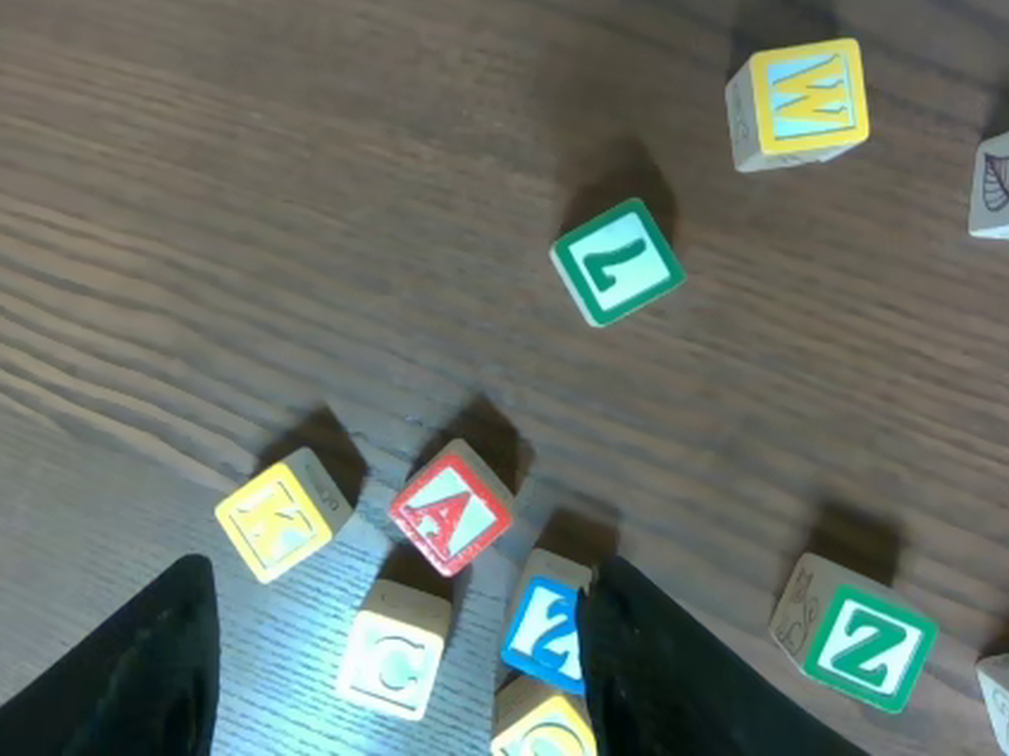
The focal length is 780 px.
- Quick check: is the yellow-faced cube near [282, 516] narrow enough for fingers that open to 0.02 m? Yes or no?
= no
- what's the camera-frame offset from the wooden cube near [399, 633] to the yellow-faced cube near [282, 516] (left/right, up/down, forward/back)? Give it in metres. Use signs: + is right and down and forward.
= (-0.038, -0.036, 0.006)
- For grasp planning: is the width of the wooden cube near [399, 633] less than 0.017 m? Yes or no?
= no
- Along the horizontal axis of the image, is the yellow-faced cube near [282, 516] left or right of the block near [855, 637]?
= left
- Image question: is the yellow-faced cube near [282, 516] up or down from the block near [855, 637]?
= up
